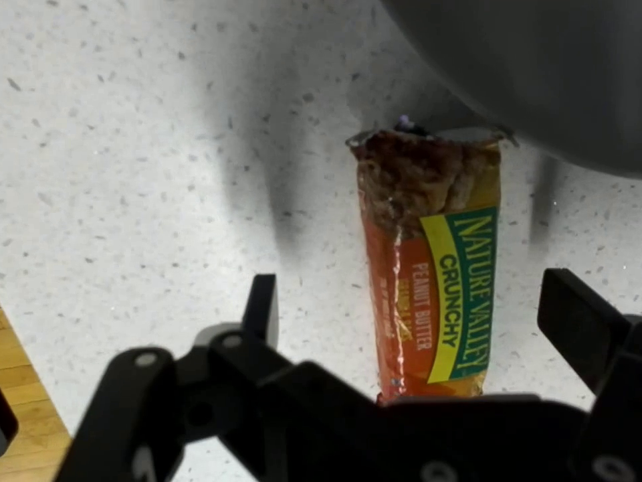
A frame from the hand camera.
I need to know: is the surface at (495,298) over 80 mm from the camera? Return a boolean.
true

How much further away from here is the surface at (27,164) than the surface at (570,287) in millimetres?
Close to 23 mm.

Any idea how far the surface at (120,201) is from the surface at (570,287) in millimetres?
149 mm

The surface at (495,298) and the surface at (27,164): distance in millimetres?
~179 mm

how far is it the surface at (12,194) to the surface at (360,49)
(Unit: millimetres)
~129 mm

